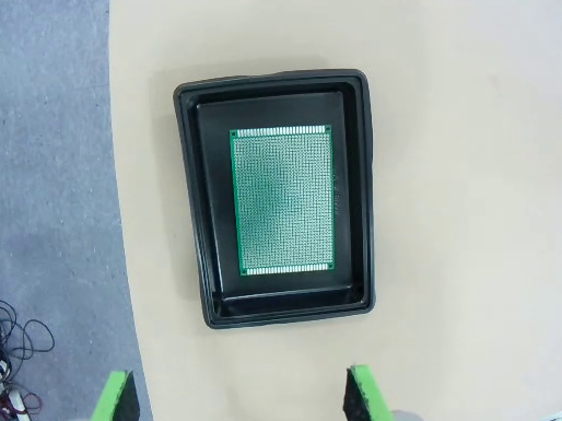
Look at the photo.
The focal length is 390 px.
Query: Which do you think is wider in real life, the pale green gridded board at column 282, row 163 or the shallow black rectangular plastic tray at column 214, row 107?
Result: the shallow black rectangular plastic tray
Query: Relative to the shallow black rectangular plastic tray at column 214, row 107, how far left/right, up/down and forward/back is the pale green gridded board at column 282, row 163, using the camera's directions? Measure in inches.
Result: 2.1 in to the right, 1.6 in down, 0.5 in forward
